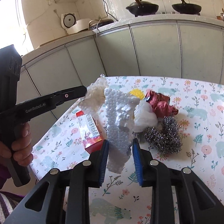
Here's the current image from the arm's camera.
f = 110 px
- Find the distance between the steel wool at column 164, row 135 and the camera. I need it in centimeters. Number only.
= 15.6
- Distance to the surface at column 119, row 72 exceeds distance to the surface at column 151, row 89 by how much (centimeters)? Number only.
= 75.6
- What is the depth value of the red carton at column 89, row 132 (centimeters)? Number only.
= 22.8
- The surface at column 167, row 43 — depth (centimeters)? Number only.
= 66.7
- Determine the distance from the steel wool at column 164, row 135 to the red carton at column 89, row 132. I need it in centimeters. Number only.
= 14.9
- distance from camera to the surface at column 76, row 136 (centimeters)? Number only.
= 26.6
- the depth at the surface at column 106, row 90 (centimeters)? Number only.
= 11.2
